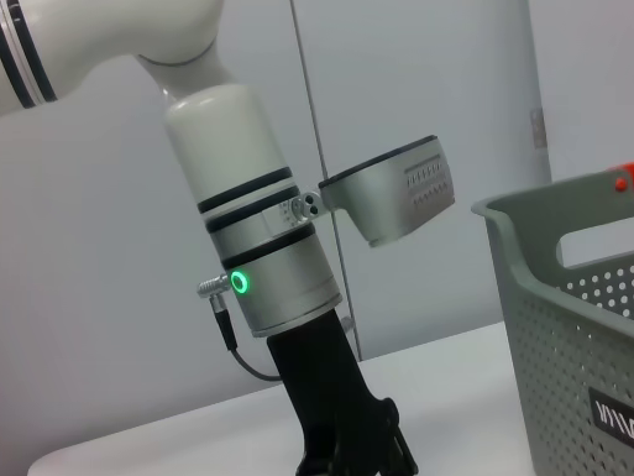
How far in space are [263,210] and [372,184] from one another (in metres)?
0.069

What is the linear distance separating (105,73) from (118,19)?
36.3 centimetres

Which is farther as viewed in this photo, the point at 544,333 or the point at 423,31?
the point at 423,31

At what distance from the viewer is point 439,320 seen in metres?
0.900

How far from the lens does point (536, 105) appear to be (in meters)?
0.870

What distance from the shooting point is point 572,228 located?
54.6cm

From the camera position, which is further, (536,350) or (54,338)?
(54,338)

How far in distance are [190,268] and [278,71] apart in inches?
9.35

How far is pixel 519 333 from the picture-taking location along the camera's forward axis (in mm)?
476

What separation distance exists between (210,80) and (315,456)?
0.802 feet

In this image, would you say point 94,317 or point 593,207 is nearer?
point 593,207

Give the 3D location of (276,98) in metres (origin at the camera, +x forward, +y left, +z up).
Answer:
(0.821, 0.045, 0.154)

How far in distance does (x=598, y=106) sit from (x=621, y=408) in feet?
1.572

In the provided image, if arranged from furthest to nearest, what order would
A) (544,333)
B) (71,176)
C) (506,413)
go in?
1. (71,176)
2. (506,413)
3. (544,333)

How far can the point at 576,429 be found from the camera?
42.3 centimetres

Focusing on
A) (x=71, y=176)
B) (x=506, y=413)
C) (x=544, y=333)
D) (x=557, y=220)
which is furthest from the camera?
(x=71, y=176)

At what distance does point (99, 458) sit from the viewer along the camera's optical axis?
2.444 feet

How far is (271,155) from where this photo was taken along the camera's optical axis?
0.469m

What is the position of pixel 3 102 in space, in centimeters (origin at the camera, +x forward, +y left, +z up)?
(44.3, 18.3, 8.0)

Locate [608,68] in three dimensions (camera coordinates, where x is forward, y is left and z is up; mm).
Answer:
(742, -289, 168)

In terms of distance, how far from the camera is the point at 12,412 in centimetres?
80.7

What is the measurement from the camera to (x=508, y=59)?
2.847 feet

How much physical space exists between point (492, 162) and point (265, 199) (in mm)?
495
